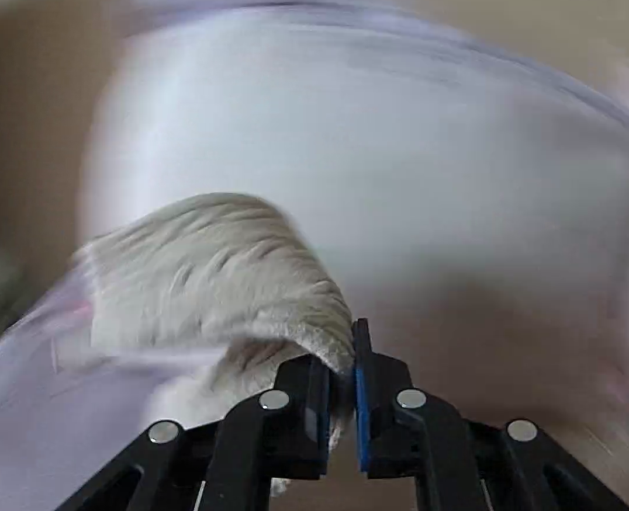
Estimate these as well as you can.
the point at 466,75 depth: 193 millimetres
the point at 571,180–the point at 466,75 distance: 103 millimetres
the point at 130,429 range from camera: 226 millimetres
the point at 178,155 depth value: 220 millimetres
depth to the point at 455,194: 197 millimetres
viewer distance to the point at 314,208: 204 millimetres
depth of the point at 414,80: 196 millimetres
